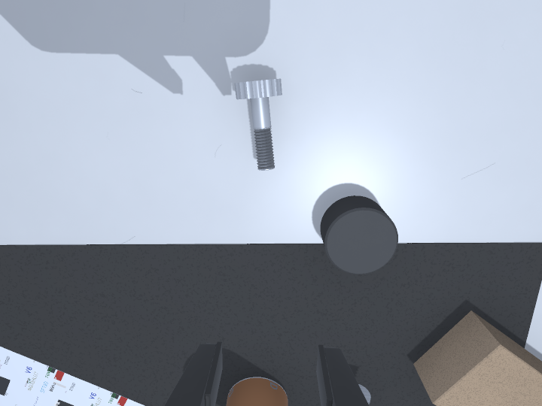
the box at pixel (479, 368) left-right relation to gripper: right
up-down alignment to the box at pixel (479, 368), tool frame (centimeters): 12.5 down
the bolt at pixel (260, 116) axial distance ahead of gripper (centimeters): 15.4
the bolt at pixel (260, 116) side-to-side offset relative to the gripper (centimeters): 0.9 to the left
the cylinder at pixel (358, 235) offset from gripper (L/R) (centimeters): 5.6 to the right
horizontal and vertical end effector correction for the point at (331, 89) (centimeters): 3.7 to the right, 6.4 up
